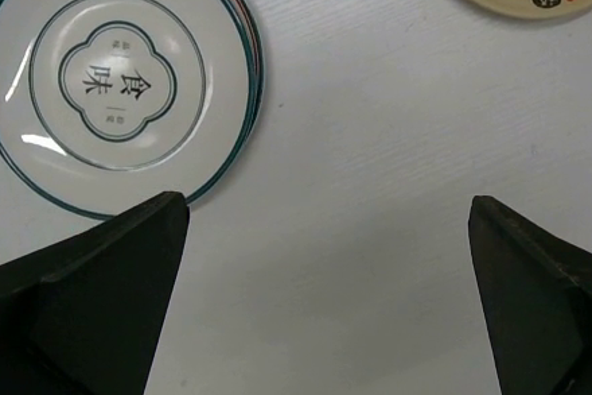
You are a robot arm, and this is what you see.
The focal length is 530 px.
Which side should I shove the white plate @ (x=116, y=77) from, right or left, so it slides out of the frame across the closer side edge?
Right
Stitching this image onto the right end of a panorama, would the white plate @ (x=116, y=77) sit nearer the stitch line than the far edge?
Yes
